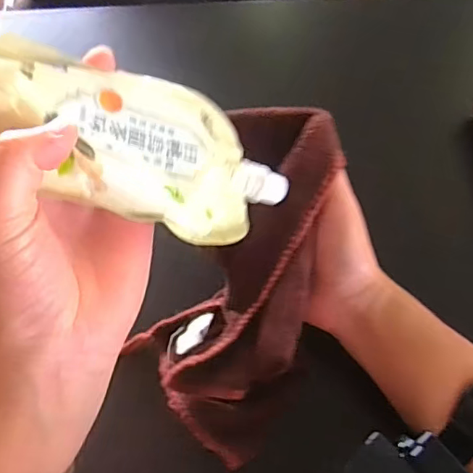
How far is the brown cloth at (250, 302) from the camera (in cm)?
31.3
